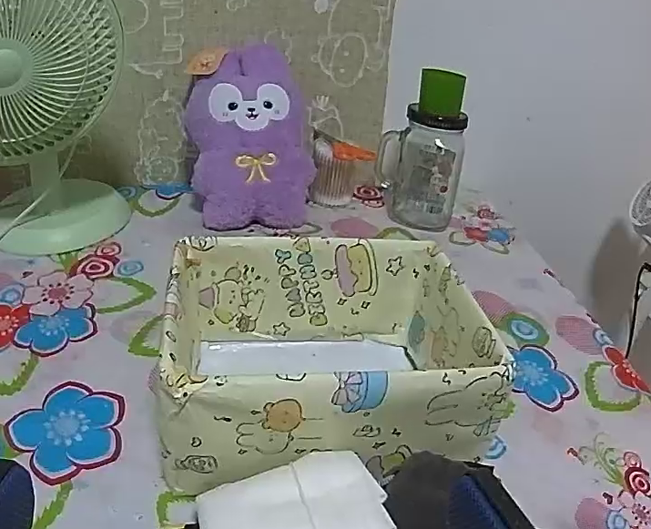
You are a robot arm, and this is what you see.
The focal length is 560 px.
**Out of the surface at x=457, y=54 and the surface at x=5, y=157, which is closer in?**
The surface at x=5, y=157.

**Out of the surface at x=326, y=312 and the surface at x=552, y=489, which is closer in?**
The surface at x=552, y=489.

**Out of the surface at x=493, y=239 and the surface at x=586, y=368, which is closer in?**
The surface at x=586, y=368.

